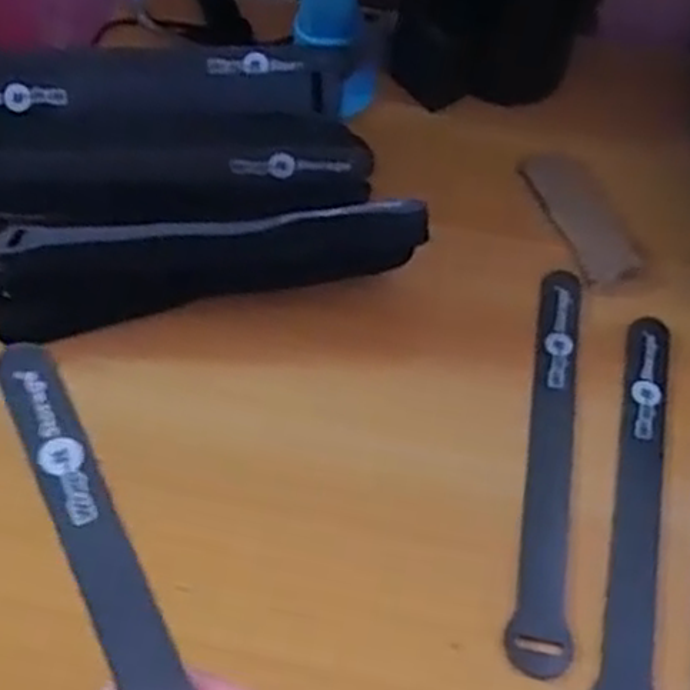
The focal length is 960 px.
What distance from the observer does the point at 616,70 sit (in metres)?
0.619

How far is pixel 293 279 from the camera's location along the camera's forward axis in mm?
491

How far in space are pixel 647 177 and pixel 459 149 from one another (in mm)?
106

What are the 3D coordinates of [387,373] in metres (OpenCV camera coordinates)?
(0.021, 0.014, 0.478)

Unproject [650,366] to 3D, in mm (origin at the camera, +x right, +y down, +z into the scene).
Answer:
(149, 11, 473)

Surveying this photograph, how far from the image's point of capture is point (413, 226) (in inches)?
17.86

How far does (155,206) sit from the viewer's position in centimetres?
48.2

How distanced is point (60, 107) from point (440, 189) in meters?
0.208

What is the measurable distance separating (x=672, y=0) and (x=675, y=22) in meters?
0.013

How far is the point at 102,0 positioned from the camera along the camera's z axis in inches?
26.88

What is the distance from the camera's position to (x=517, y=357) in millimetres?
474

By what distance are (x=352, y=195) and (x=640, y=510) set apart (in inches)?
7.99

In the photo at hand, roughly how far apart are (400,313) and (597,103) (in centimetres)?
20.6

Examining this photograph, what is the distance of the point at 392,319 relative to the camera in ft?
1.621

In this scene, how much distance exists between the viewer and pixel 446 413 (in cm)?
46.2

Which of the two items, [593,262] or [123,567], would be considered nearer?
[123,567]

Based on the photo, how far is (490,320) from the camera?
0.490 m

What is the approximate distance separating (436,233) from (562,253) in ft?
0.219

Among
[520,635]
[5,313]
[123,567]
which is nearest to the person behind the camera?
[123,567]

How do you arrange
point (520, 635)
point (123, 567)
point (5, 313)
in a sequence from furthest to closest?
point (5, 313) → point (520, 635) → point (123, 567)

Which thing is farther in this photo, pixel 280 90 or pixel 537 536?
pixel 280 90

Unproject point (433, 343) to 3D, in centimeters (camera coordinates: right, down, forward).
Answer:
(4.5, -0.1, 48.5)

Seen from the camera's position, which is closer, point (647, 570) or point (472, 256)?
point (647, 570)
